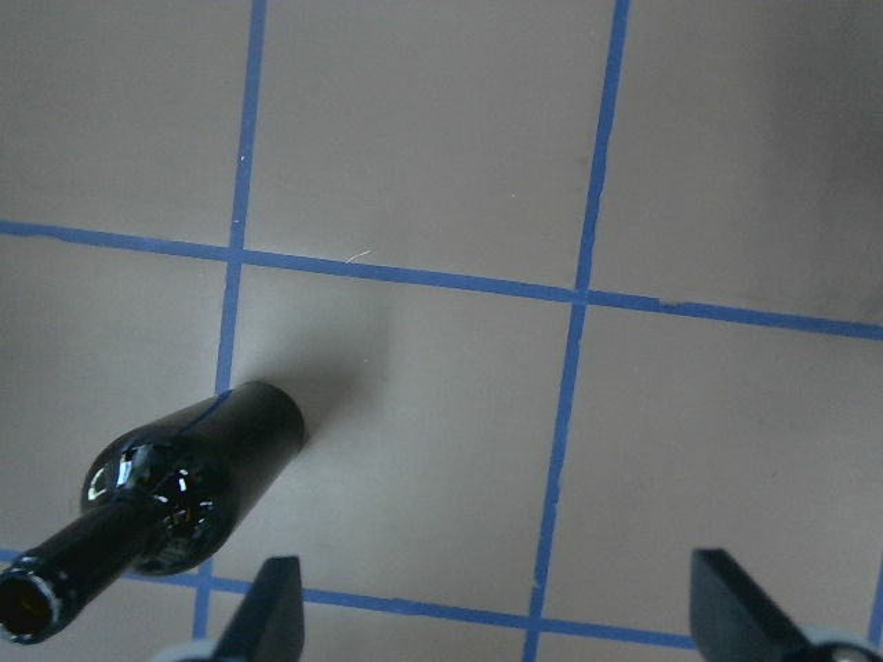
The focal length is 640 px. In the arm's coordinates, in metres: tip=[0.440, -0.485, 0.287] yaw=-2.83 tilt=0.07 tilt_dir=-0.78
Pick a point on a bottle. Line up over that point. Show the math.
Bottle: pixel (173, 486)
Going straight down, the gripper lands at: (477, 402)
Gap right in the image: about -0.140 m
Gap up in the image: about -0.013 m
Image right, in the arm's axes = (cos(yaw), sin(yaw)) = (cos(-2.83), sin(-2.83)) = (-0.952, -0.307)
Image up, in the arm's axes = (-sin(yaw), cos(yaw)) = (0.307, -0.952)
Move = gap right * image right + gap up * image up = -0.140 * (-0.952, -0.307) + (-0.013) * (0.307, -0.952) = (0.129, 0.055) m
Goal = tip + move = (0.440, -0.485) + (0.129, 0.055) = (0.569, -0.430) m
Distance to move = sqrt(0.129^2 + 0.055^2) = 0.140 m
Lined up before the move (within 0.02 m)? 0.140 >= 0.02, so no
